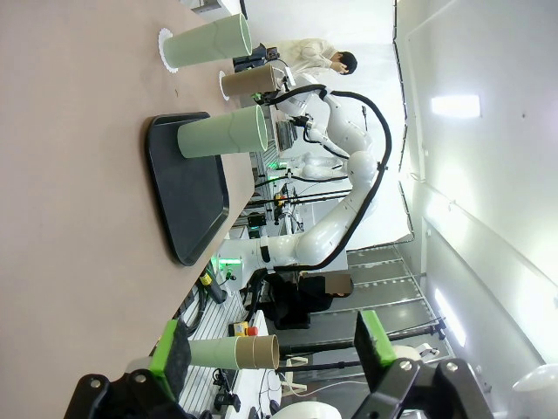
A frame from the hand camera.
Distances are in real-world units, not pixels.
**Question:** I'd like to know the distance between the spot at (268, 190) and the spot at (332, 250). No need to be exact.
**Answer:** 146 cm

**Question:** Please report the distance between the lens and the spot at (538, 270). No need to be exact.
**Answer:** 183 cm

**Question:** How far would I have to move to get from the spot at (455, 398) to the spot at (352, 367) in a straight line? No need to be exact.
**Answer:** 350 cm

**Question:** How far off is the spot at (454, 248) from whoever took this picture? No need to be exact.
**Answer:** 323 cm

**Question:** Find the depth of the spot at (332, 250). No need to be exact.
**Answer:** 102 cm

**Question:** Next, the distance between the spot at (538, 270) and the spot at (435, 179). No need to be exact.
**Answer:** 195 cm

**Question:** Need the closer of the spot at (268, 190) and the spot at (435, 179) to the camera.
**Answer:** the spot at (268, 190)

